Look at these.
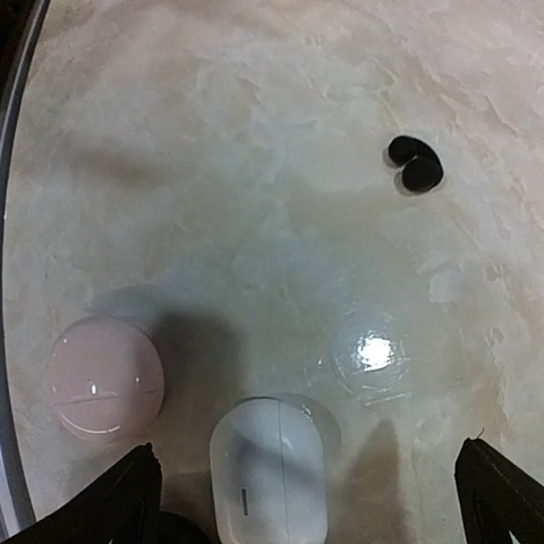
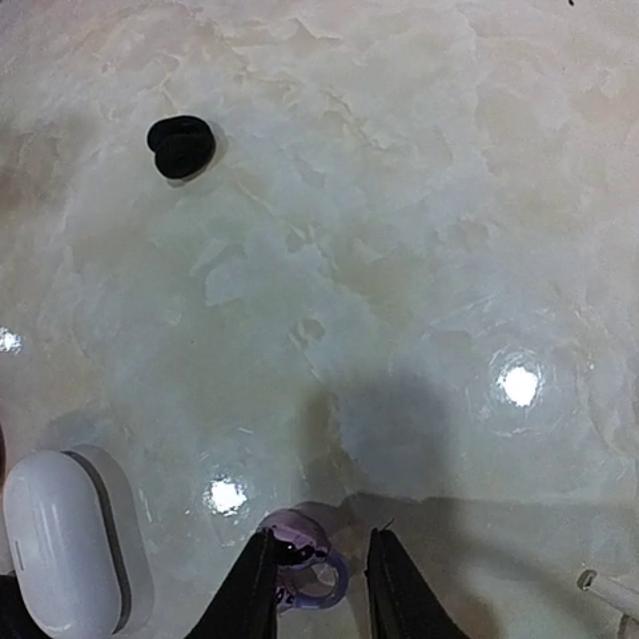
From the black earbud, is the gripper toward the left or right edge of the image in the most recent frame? right
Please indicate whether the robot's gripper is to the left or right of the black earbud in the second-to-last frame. left
